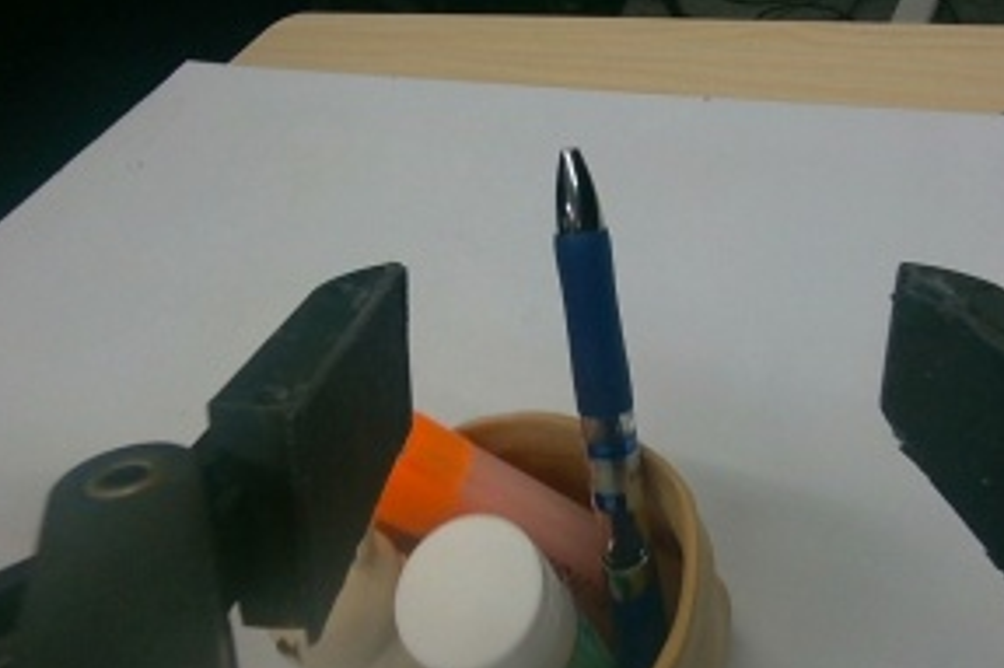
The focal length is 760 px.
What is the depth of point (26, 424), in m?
0.335
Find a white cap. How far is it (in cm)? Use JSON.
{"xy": [484, 610], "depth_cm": 12.1}
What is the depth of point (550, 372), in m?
0.280
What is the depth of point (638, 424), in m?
0.256
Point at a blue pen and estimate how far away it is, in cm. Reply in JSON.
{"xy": [627, 631], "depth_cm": 16.2}
